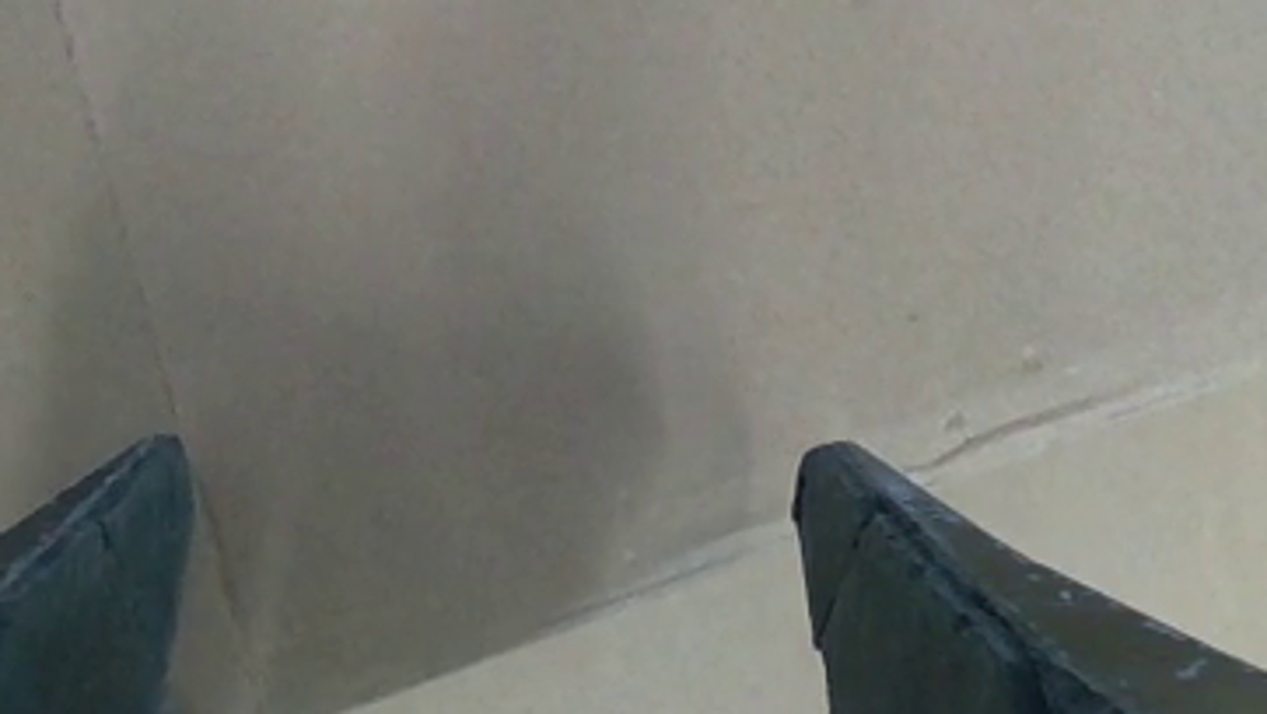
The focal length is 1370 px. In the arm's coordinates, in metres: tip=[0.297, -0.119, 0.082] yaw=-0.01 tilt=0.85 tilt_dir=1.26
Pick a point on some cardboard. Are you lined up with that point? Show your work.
Cardboard: at (519, 1)
Going straight down, the gripper lands at: (472, 457)
Gap right in the picture ~ 0.009 m
Gap up in the picture ~ 0.055 m
Picture right, in the arm's axes = (cos(yaw), sin(yaw)) = (cos(-0.01), sin(-0.01)) = (1.000, -0.010)
Picture up, in the arm's axes = (-sin(yaw), cos(yaw)) = (0.010, 1.000)
Move = gap right * picture right + gap up * picture up = 0.009 * (1.000, -0.010) + 0.055 * (0.010, 1.000) = (0.010, 0.055) m
Target = tip + move = (0.297, -0.119) + (0.010, 0.055) = (0.307, -0.064) m
Length of the move = sqrt(0.010**2 + 0.055**2) = 0.056 m
Lined up (within 0.02 m)? 0.056 >= 0.02, so no
